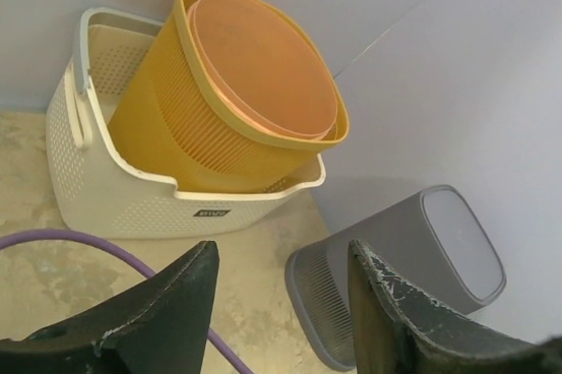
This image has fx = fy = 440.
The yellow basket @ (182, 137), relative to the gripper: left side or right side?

left

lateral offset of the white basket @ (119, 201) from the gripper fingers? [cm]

21.9 cm to the left

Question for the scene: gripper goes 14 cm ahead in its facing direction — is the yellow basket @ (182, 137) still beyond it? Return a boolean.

true

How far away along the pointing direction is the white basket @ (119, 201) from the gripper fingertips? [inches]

9.7 in

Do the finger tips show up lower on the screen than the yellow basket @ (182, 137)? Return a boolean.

true

